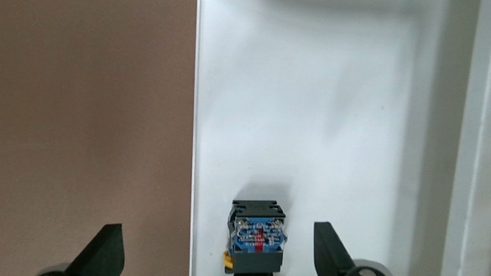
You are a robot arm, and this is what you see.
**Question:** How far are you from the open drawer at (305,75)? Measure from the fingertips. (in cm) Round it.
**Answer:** 12

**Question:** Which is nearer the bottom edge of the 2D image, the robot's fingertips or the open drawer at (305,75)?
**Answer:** the robot's fingertips

